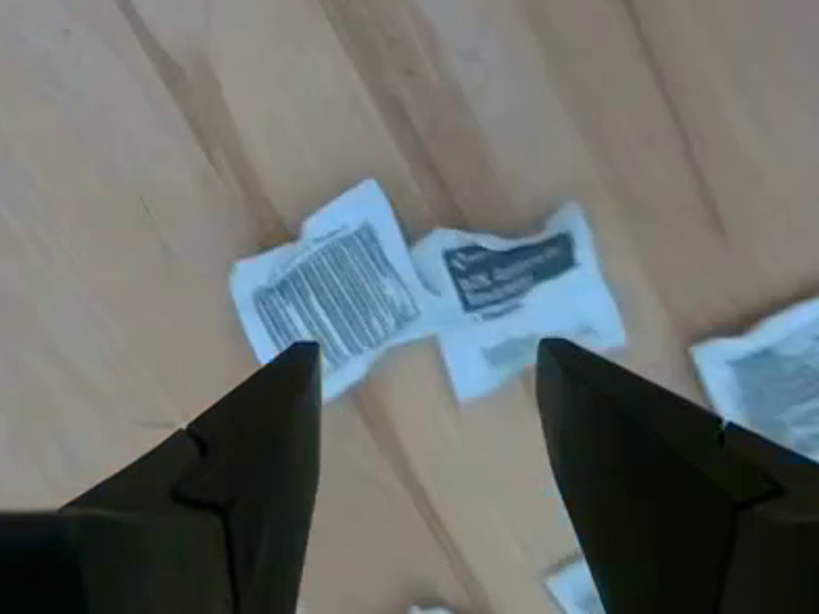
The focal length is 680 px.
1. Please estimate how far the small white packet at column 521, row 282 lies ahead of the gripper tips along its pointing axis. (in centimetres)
8.0
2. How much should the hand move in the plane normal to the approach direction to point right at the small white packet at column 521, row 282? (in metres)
0.034 to the right, then 0.020 down
